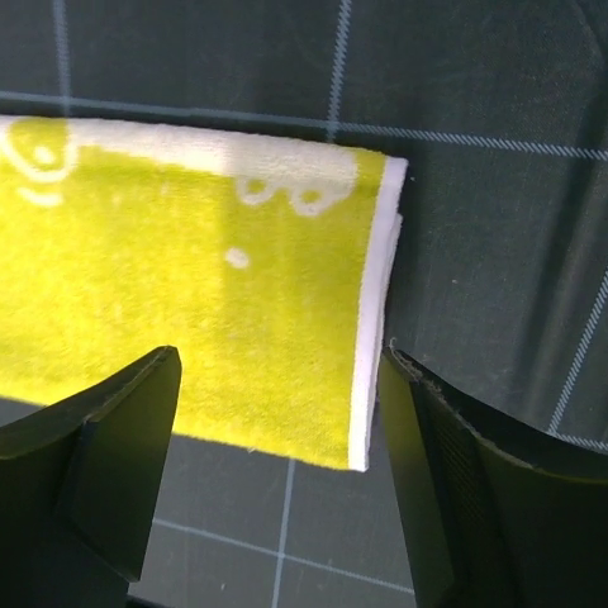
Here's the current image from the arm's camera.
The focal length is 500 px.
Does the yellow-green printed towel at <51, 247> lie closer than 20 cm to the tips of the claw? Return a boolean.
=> true
